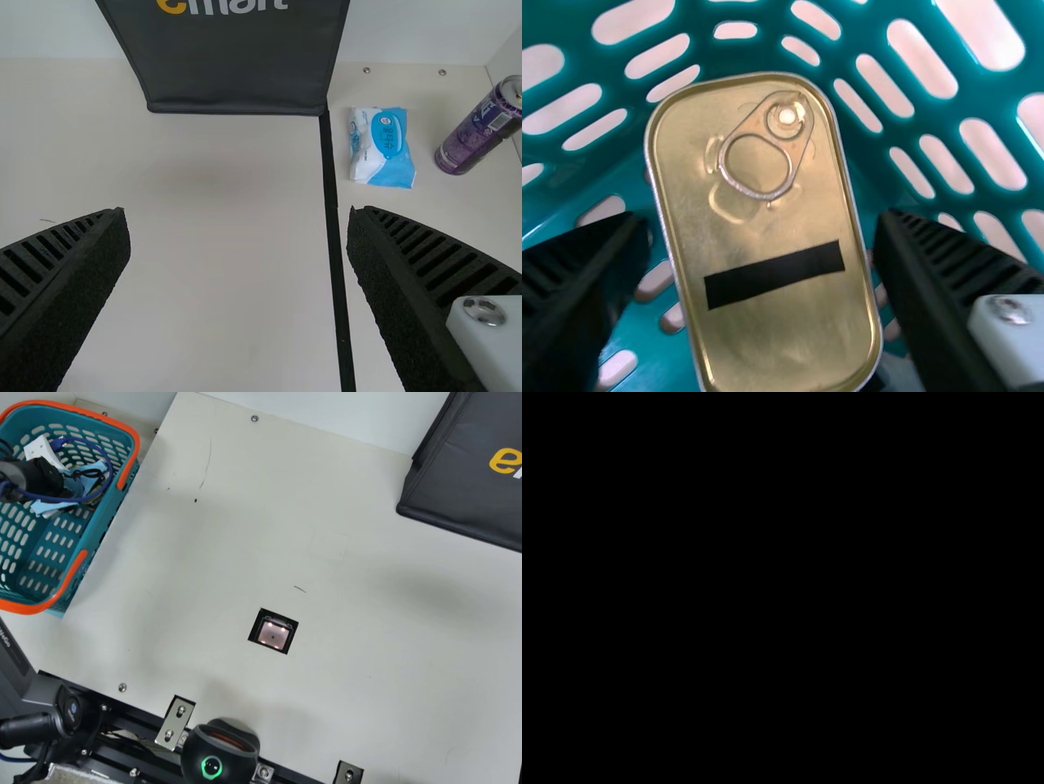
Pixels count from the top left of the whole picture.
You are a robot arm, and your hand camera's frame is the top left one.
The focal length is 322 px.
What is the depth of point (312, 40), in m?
0.422
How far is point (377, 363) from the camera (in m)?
0.387
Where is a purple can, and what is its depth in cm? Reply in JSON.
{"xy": [482, 127], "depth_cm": 40.3}
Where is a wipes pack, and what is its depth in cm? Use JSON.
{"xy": [382, 148], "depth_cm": 45.3}
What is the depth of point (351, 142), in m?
0.508
